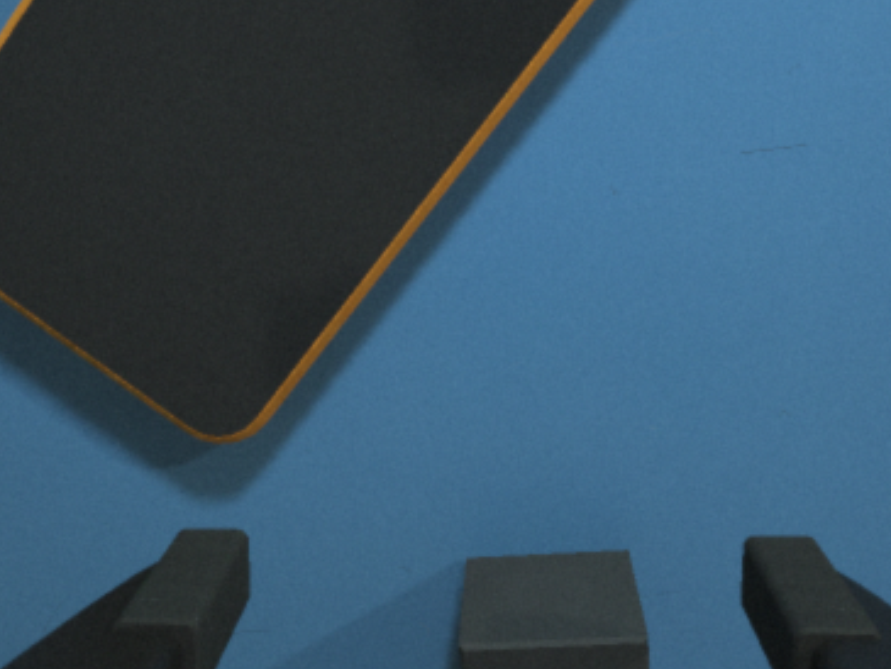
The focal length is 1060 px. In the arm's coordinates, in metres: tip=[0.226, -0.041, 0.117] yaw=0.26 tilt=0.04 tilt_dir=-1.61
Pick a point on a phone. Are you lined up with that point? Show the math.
Phone: at (281, 62)
Going straight down, the gripper lands at: (497, 460)
Error right in the picture ≈ -0.036 m
Error up in the picture ≈ 0.073 m
Picture right, in the arm's axes = (cos(yaw), sin(yaw)) = (cos(0.26), sin(0.26)) = (0.966, 0.257)
Picture up, in the arm's axes = (-sin(yaw), cos(yaw)) = (-0.257, 0.966)
Move = error right × picture right + error up × picture up = -0.036 × (0.966, 0.257) + 0.073 × (-0.257, 0.966) = (-0.054, 0.061) m
Goal = tip + move = (0.226, -0.041) + (-0.054, 0.061) = (0.172, 0.020) m
Length of the move = √((-0.054)² + 0.061²) = 0.081 m
Lined up (within 0.02 m)? 0.081 ≥ 0.02, so no
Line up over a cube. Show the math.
Cube: at (555, 640)
Going straight down, the gripper lands at: (497, 460)
Error right in the picture ≈ 0.011 m
Error up in the picture ≈ -0.018 m
Picture right, in the arm's axes = (cos(yaw), sin(yaw)) = (cos(0.26), sin(0.26)) = (0.966, 0.257)
Picture up, in the arm's axes = (-sin(yaw), cos(yaw)) = (-0.257, 0.966)
Move = error right × picture right + error up × picture up = 0.011 × (0.966, 0.257) + (-0.018) × (-0.257, 0.966) = (0.015, -0.015) m
Goal = tip + move = (0.226, -0.041) + (0.015, -0.015) = (0.241, -0.056) m
Length of the move = √(0.015² + (-0.015)²) = 0.021 m
Lined up before the move (within 0.02 m)? 0.021 ≥ 0.02, so no
